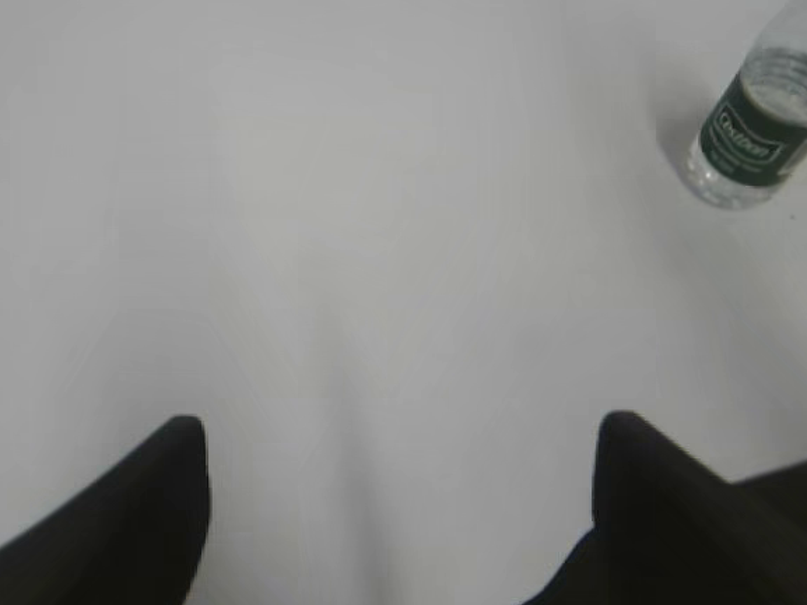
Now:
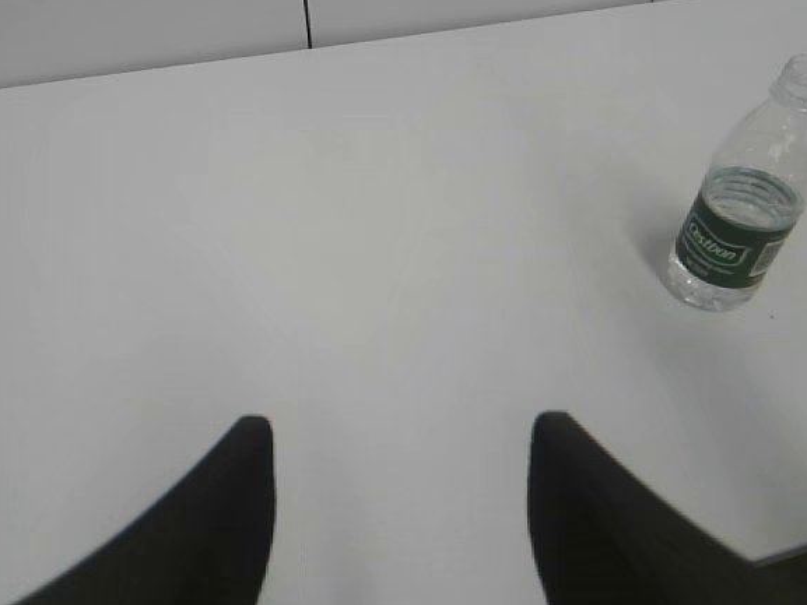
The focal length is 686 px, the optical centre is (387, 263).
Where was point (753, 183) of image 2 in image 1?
[795, 68]
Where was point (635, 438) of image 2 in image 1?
[643, 347]
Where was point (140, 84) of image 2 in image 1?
out of view
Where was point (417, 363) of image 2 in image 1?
[414, 265]
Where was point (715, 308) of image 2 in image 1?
[733, 206]
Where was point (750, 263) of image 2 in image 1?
[782, 161]
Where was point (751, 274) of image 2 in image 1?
[780, 172]
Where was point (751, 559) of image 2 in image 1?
[755, 473]
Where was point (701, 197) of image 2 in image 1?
[738, 83]
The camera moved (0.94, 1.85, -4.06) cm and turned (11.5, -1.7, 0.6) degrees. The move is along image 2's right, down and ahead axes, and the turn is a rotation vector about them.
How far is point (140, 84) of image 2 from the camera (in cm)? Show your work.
Same point in image 1: out of view, so can't triangulate
Depth ~ 69.3 cm
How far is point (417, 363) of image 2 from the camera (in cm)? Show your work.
Same point in image 1: (414, 265)
Lens distortion: small
With the camera's turn undone = (414, 265) rotated by (-11.5, 1.7, -0.6) degrees = (436, 404)
Parallax in y = 404 - 363 = 41 px
Pixels from centre = 404 - 263 = 141 px
Depth = (focal length * move down - pixels from centre * move ahead) / parallax = (686 * 1.85 - 141 * (-4.06)) / 41 = (1269.1 - (-572.46)) / 41 = 1841.56 / 41 = 44.9 cm
